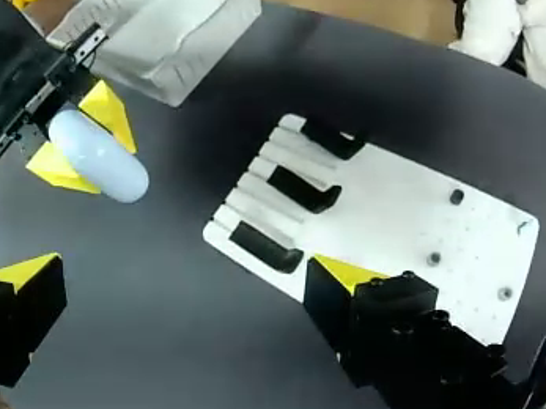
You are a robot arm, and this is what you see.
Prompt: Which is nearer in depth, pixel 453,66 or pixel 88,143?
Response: When pixel 453,66 and pixel 88,143 are compared by distance to the camera, the closer is pixel 88,143.

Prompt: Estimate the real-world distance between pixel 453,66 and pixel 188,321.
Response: A string stretched from pixel 453,66 to pixel 188,321 would measure 40.2 cm.

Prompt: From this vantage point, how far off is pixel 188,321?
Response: In this image, the depth of pixel 188,321 is roughly 28.8 cm.

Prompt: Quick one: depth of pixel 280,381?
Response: Measured from the camera, pixel 280,381 is 25.2 cm away.

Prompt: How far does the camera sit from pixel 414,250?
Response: Seen from the camera, pixel 414,250 lies at a depth of 26.9 cm.

